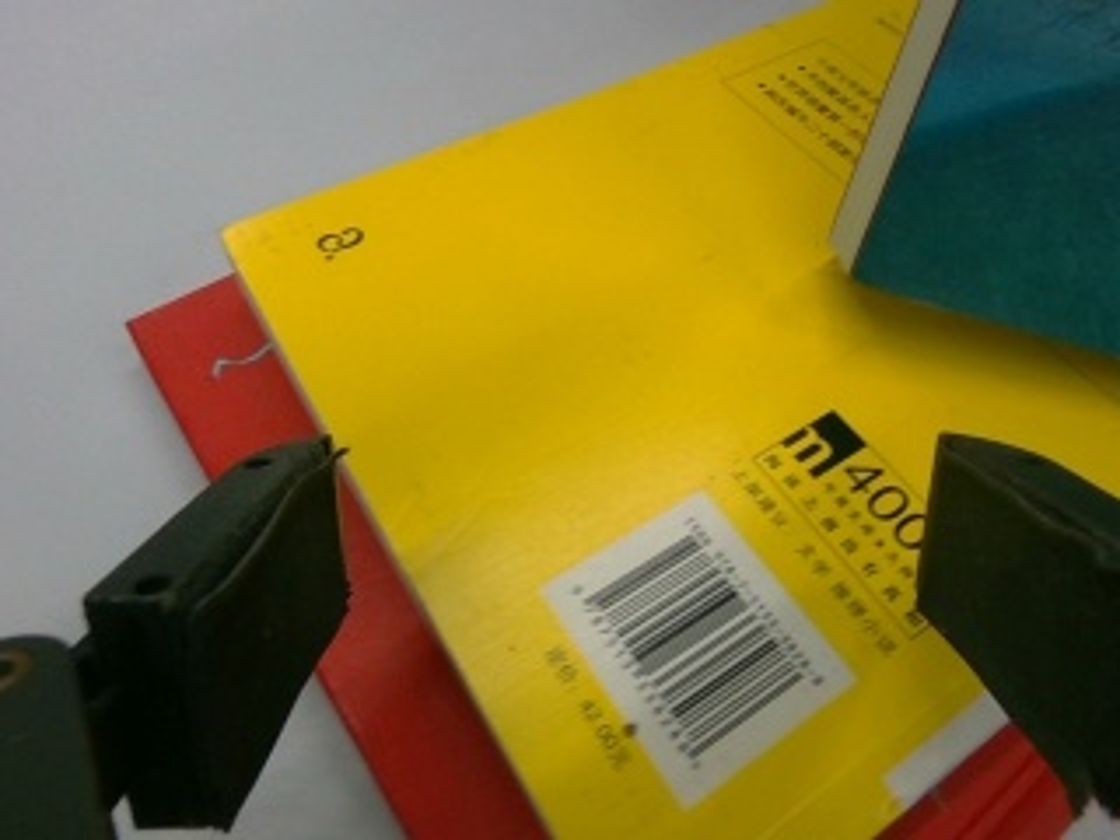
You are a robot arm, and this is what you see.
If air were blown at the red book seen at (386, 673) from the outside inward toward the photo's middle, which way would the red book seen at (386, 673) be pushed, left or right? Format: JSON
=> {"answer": "right"}
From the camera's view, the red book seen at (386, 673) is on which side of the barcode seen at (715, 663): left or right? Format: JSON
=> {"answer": "left"}
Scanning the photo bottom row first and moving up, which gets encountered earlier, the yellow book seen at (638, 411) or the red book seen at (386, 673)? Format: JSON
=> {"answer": "the red book"}
